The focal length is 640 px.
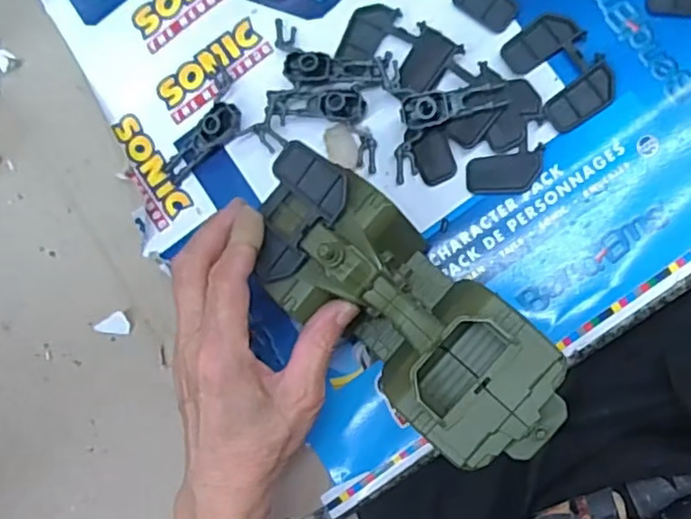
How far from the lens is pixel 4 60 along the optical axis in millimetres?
481

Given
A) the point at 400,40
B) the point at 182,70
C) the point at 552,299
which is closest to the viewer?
the point at 552,299

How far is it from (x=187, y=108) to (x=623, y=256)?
29.4cm

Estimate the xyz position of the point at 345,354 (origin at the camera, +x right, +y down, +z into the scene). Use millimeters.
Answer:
(2, 59, 393)

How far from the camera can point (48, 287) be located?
1.495 feet

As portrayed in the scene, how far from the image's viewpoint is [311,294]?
1.107 ft

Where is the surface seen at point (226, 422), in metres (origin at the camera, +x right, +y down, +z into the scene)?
(-0.057, 0.081, 0.318)

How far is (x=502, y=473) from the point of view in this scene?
0.486m

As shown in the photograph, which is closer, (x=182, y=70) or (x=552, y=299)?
(x=552, y=299)

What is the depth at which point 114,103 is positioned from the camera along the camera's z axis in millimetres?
459

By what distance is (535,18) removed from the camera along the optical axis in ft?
1.285

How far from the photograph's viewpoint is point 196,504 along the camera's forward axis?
32.6 centimetres

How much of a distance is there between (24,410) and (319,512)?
21.2 cm

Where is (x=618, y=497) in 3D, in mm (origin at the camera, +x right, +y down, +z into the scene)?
(168, 146, 360)

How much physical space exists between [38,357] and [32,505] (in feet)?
0.324

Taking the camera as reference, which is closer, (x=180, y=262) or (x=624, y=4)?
(x=180, y=262)

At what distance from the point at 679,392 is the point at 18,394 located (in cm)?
46.1

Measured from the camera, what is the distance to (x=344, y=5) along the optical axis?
428mm

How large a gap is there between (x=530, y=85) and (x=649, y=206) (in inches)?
3.99

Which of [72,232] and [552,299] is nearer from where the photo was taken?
[552,299]

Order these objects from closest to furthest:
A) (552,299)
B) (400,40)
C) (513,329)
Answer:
(513,329) → (552,299) → (400,40)

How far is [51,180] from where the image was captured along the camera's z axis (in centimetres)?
47.0
